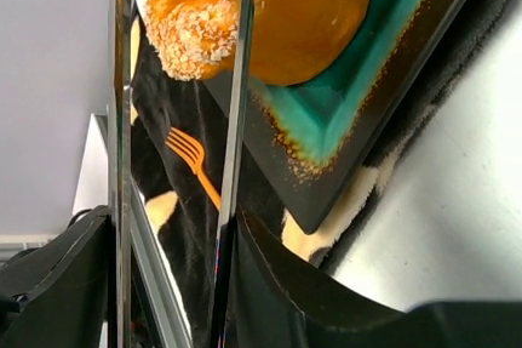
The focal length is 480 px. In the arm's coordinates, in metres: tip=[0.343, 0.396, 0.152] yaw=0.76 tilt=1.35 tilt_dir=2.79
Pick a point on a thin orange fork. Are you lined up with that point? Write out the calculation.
Thin orange fork: pixel (190, 150)
Going straight down, the gripper lands at: (446, 228)
Offset right in the image ≈ -0.212 m
Offset up in the image ≈ 0.070 m
Image right, in the arm's axes = (cos(yaw), sin(yaw)) = (cos(0.76), sin(0.76)) = (0.725, 0.689)
Image up, in the arm's axes = (-sin(yaw), cos(yaw)) = (-0.689, 0.725)
Move = offset right · image right + offset up · image up = -0.212 · (0.725, 0.689) + 0.070 · (-0.689, 0.725) = (-0.202, -0.095) m
Goal = tip + move = (0.343, 0.396) + (-0.202, -0.095) = (0.141, 0.301) m
Distance to move = √((-0.202)² + (-0.095)²) = 0.223 m
Lined up (within 0.02 m)? 0.223 ≥ 0.02, so no
